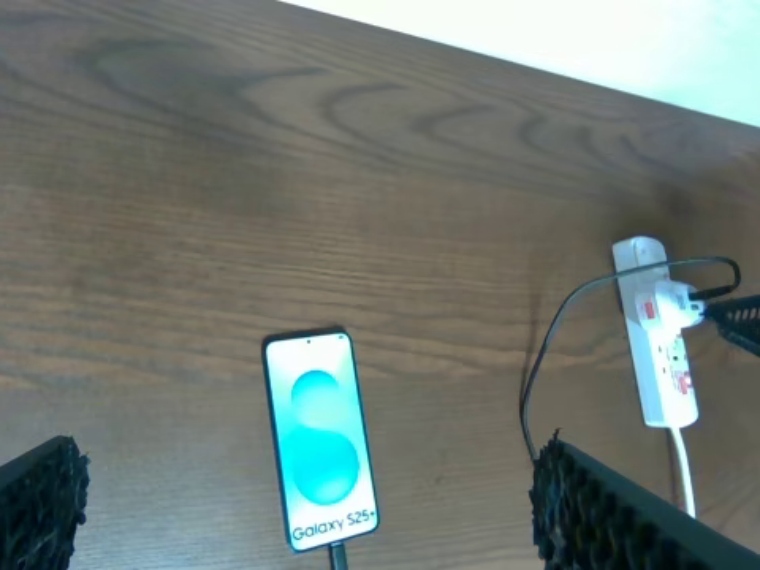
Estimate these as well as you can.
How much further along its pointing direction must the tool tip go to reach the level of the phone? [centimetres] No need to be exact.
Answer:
25 centimetres.
